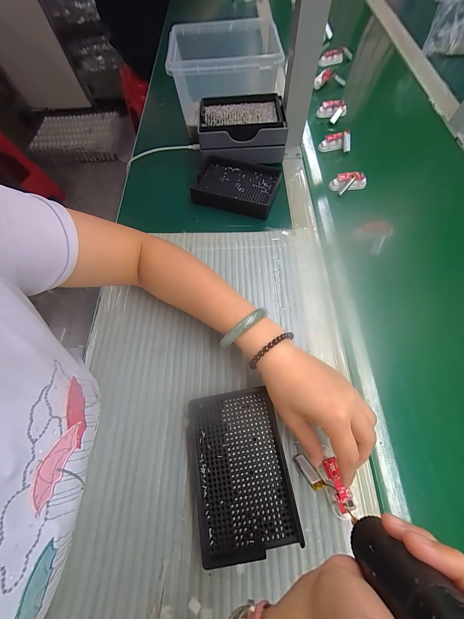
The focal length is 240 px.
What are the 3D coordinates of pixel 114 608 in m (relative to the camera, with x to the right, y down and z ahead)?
(-0.108, 0.276, 0.218)

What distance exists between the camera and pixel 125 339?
1.059 feet

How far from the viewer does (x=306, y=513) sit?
0.776 ft

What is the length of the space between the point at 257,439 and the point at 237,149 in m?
0.45

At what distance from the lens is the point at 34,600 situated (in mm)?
150

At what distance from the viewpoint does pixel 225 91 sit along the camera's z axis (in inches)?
16.65

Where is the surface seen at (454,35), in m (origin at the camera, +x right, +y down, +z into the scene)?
(0.524, -0.646, 0.555)

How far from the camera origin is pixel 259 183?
409 mm

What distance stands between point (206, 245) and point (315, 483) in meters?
0.33

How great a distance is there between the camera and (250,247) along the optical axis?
1.222ft

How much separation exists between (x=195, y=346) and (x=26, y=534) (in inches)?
7.80

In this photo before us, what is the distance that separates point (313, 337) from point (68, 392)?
266 millimetres

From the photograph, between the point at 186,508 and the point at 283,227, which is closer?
the point at 186,508

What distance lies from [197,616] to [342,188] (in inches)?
22.29

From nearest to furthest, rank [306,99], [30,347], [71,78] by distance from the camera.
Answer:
[30,347] < [306,99] < [71,78]

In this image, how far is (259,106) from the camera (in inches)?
16.62

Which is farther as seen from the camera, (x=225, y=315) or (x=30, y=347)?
(x=225, y=315)

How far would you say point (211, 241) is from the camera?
37.9 centimetres

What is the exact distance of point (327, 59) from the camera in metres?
0.59

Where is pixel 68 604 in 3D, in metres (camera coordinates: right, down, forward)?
(-0.152, 0.275, 0.220)

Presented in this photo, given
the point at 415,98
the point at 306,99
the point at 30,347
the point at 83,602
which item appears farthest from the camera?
the point at 415,98

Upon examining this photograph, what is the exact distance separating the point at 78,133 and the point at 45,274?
212.9cm
